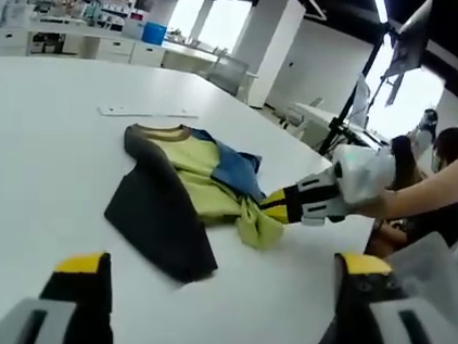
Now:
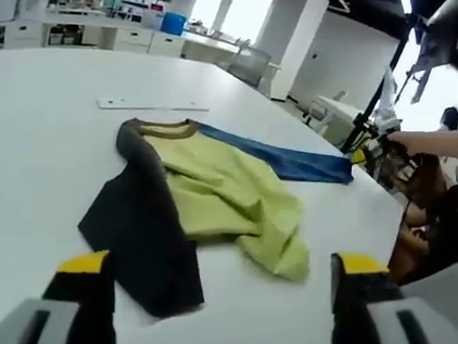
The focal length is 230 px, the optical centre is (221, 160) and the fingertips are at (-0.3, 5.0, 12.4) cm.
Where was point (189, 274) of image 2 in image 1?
[203, 248]
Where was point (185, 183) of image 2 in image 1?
[187, 177]
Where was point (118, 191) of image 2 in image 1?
[136, 184]
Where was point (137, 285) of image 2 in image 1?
[161, 258]
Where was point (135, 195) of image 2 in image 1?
[151, 187]
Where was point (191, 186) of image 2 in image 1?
[192, 178]
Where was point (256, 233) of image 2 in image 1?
[252, 215]
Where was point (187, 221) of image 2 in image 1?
[196, 205]
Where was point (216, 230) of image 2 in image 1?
[219, 212]
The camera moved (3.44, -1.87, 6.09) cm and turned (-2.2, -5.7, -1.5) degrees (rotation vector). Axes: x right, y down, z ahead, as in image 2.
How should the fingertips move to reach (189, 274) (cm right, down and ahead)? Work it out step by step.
Same point in image 1: (203, 248)
Lens distortion: too large to triangulate
Depth ≈ 20.8 cm
Right of the camera ≈ -3.2 cm
Down from the camera ≈ 11.4 cm
From the fingertips = (right, down, depth) − fingertips = (-3.2, 11.4, 20.8) − (-0.3, 5.0, 12.4) = (-2.9, 6.4, 8.4) cm
Between the fingers? no
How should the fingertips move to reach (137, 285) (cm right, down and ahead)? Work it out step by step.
Same point in image 1: (161, 258)
Lens distortion: too large to triangulate
Depth ≈ 18.0 cm
Right of the camera ≈ -7.8 cm
Down from the camera ≈ 11.7 cm
From the fingertips = (right, down, depth) − fingertips = (-7.8, 11.7, 18.0) − (-0.3, 5.0, 12.4) = (-7.5, 6.7, 5.6) cm
Between the fingers? no
